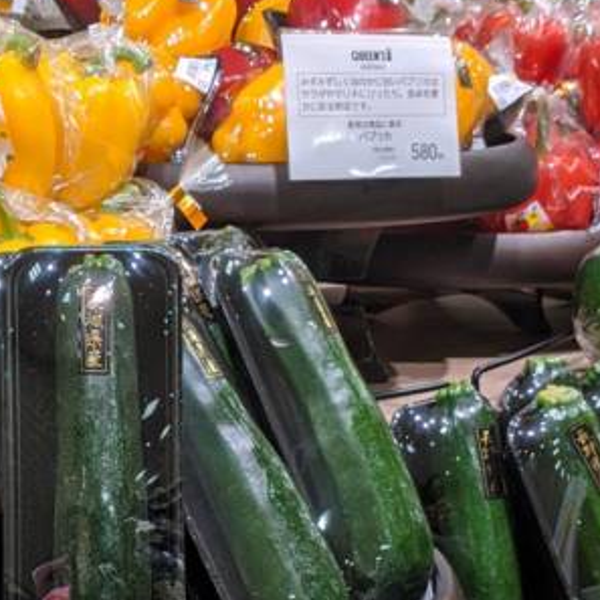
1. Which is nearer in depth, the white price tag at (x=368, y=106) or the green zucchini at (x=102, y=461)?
the green zucchini
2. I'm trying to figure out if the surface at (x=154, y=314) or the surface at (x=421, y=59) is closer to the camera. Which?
the surface at (x=154, y=314)
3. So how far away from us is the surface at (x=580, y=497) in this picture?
approximately 1.57 metres
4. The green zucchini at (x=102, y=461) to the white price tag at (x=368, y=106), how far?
approximately 0.47 metres
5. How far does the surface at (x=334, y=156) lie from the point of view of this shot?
approximately 1.75 metres
